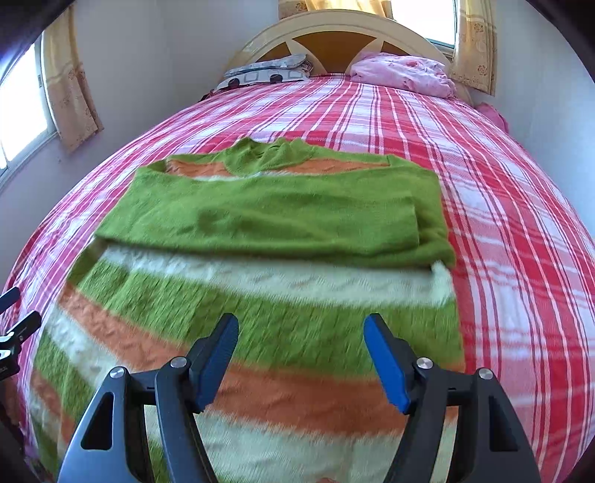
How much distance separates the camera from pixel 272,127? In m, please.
0.403
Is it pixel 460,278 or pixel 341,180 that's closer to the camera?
pixel 460,278
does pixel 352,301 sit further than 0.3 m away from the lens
No.
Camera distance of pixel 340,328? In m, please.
0.131
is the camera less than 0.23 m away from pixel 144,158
No.
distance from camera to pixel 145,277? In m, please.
0.170
